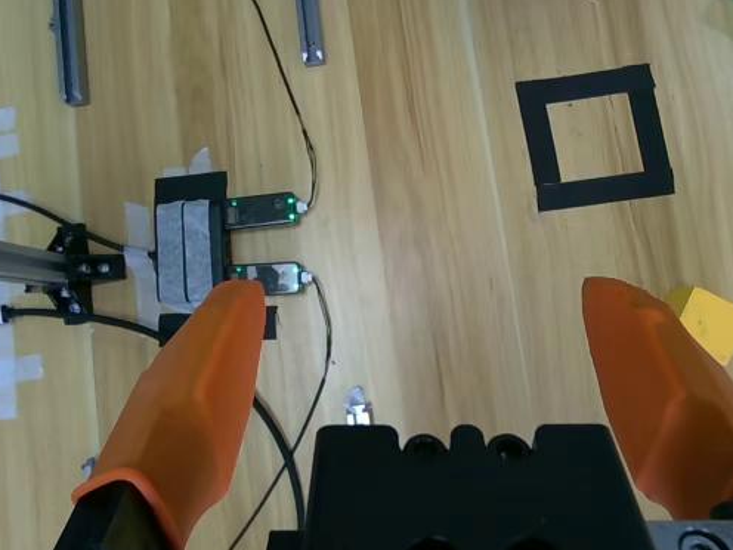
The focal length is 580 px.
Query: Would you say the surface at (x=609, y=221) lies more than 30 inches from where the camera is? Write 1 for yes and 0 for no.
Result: 0
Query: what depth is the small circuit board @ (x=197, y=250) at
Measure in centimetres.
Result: roughly 42.5 centimetres
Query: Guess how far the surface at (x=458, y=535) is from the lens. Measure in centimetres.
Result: roughly 6.8 centimetres
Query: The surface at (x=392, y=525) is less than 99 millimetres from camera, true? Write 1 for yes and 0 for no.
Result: 1
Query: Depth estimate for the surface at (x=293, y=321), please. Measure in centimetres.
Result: roughly 43.3 centimetres
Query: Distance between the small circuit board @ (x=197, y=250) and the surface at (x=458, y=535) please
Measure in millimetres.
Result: roughly 384 millimetres
